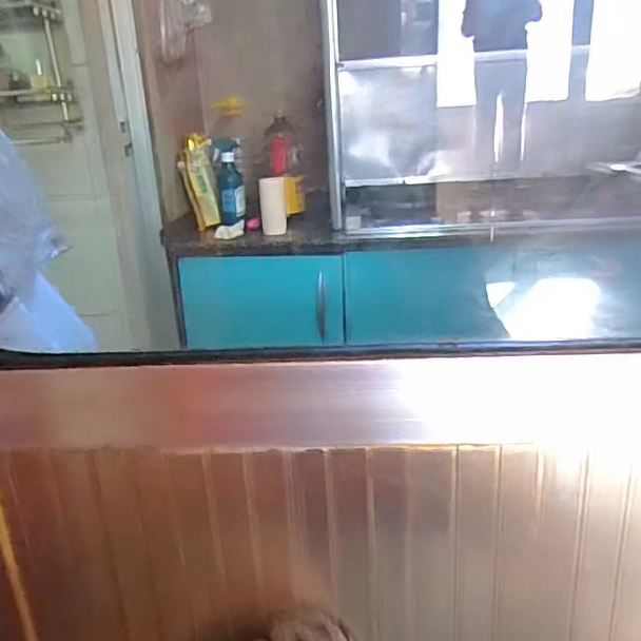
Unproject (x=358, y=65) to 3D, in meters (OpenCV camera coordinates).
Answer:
(0.107, -0.709, 1.652)

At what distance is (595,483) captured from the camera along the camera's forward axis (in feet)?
1.329

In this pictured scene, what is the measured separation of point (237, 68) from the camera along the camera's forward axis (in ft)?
6.237

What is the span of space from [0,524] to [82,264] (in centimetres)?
158.5

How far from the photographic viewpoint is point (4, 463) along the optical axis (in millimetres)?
424

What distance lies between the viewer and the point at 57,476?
0.429m

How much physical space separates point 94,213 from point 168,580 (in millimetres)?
1646

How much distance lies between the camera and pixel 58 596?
46.4 centimetres

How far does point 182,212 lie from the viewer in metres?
1.498

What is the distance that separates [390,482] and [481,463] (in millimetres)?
64

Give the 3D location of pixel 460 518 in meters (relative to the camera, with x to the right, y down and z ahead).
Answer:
(0.099, 0.140, 0.420)

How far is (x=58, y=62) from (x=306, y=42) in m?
0.764

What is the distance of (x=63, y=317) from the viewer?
659 millimetres

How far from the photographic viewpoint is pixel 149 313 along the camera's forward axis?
4.884 ft

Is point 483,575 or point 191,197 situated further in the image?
point 191,197

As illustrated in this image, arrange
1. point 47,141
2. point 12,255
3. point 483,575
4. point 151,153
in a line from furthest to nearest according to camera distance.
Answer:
point 47,141 > point 151,153 > point 12,255 > point 483,575

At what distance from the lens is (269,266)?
1428 millimetres

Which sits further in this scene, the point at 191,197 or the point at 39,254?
the point at 191,197

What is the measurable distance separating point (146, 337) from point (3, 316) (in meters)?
0.976

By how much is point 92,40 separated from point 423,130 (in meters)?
0.987

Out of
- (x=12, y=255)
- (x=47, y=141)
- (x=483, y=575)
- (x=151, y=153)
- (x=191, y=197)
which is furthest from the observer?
(x=47, y=141)

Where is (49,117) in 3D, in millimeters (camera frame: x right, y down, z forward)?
(-798, -596, 1743)

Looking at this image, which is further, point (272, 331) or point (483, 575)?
point (272, 331)
